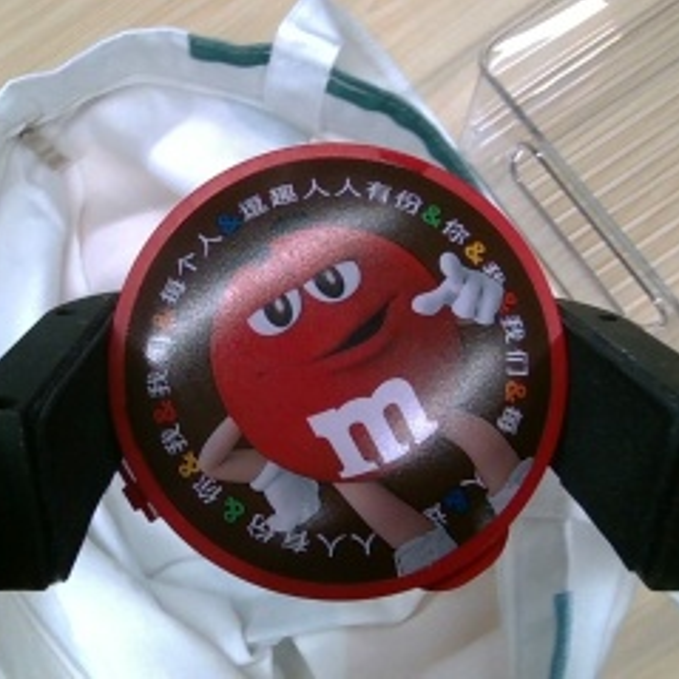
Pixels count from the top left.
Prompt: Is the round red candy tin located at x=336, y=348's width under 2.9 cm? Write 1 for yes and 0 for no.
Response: 0

